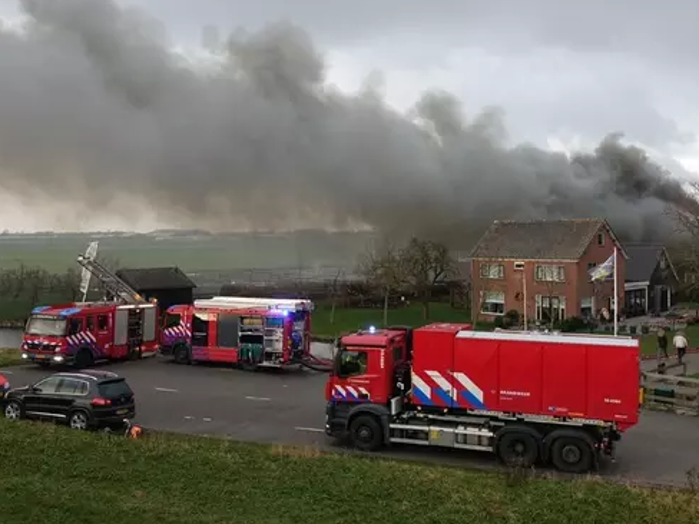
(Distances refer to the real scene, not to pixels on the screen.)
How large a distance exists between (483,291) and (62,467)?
34365 millimetres

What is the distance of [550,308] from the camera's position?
130ft

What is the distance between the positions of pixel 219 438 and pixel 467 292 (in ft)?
127

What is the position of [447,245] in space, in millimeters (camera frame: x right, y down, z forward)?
(8077, -1349, 57714)

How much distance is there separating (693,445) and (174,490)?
10985mm

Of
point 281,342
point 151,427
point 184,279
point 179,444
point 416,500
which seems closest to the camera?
point 416,500

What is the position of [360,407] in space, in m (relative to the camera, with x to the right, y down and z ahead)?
(0.23, 2.97, 14.62)

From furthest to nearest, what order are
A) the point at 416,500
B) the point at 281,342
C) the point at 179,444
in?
1. the point at 281,342
2. the point at 179,444
3. the point at 416,500

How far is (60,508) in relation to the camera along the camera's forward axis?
1037 cm

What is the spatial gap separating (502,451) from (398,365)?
278 centimetres

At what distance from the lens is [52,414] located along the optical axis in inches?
626

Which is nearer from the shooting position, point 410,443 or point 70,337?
point 410,443

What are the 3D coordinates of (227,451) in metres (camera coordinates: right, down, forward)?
(-2.25, 3.51, 13.37)

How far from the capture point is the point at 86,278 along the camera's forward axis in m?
32.1

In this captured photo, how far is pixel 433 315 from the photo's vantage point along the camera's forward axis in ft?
156

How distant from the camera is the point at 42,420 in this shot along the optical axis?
635 inches

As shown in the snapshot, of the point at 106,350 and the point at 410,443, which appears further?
the point at 106,350

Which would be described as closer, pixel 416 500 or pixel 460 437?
pixel 416 500

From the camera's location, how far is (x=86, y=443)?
13394 mm

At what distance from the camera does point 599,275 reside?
81.8 feet

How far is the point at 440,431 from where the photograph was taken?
45.9ft

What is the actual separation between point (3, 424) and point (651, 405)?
1604 cm

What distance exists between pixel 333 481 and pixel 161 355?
18.8 m
